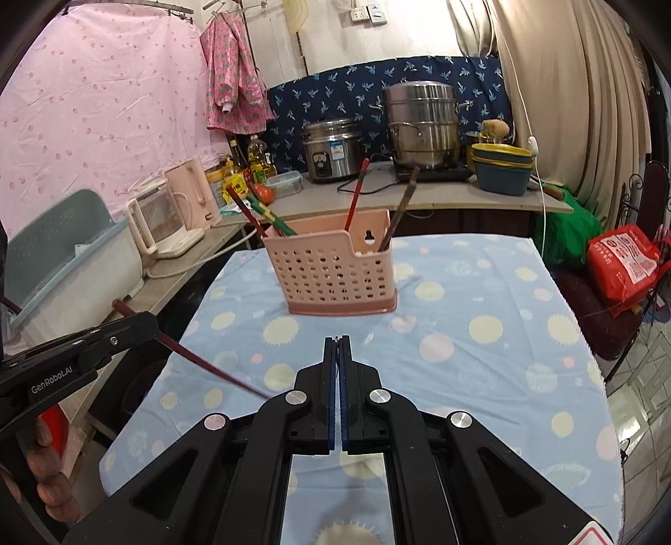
**How far does point x=314, y=175 lie from the point of view of this shot (cm)? A rough figure will do. Answer in JSON.**
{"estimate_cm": 101}

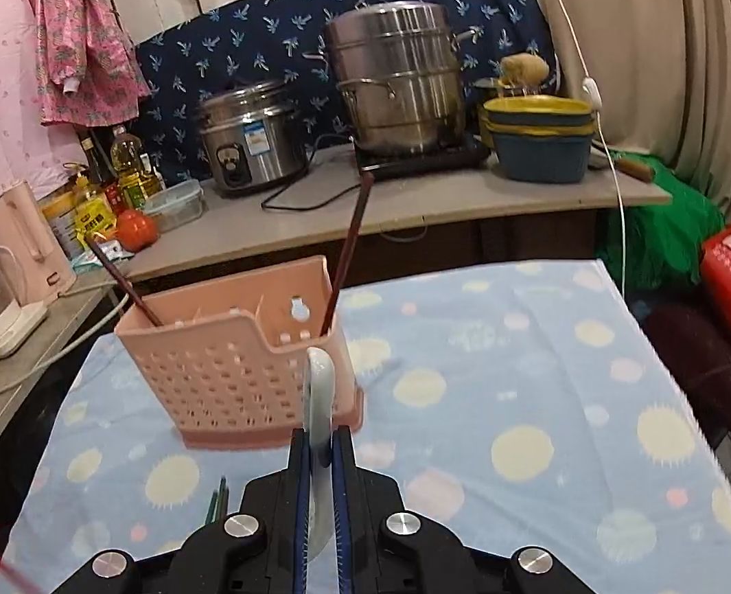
**How far does point x=199, y=483 lie from the point of view of this shot (cm)? A rough figure will do. Answer in JSON.**
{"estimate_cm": 34}

